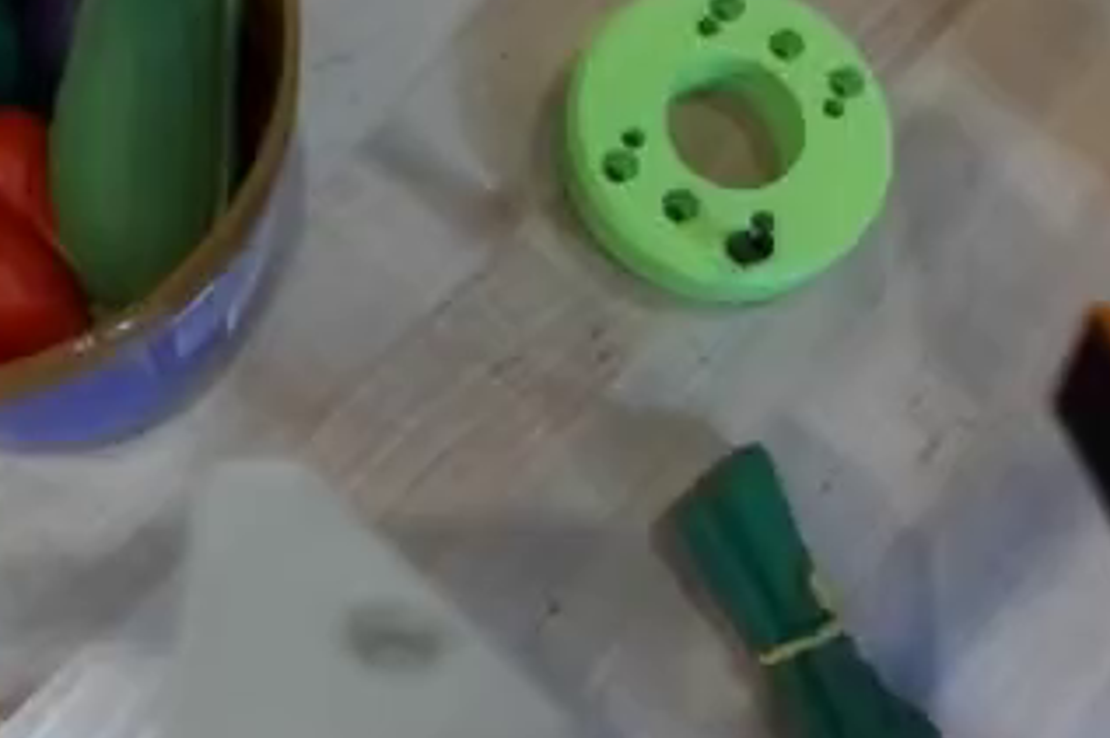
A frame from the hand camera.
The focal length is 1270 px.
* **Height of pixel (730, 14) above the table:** 0.02 m.
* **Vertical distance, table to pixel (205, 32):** 0.10 m.
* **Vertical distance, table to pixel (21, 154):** 0.06 m.
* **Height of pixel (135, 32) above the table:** 0.10 m.
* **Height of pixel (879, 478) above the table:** 0.00 m.
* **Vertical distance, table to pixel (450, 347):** 0.00 m.
